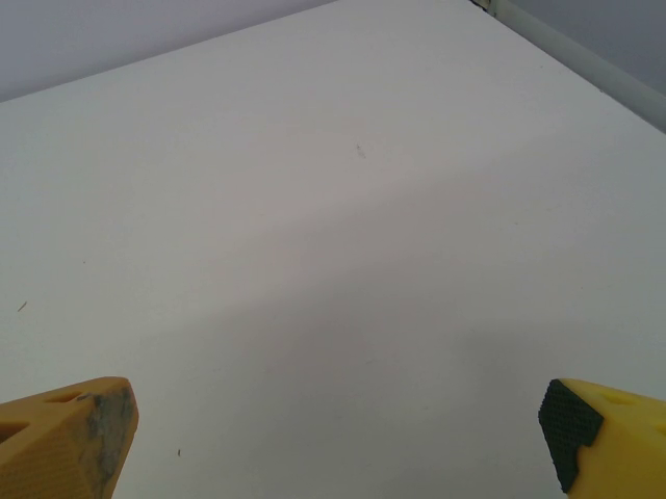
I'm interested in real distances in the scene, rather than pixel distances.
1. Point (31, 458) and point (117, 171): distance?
25.3 cm
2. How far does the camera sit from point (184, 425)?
16.3 cm
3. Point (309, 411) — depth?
15.9 cm
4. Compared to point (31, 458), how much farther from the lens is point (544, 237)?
12.6 cm
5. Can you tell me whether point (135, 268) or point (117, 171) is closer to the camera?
point (135, 268)
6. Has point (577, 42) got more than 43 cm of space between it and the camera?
no
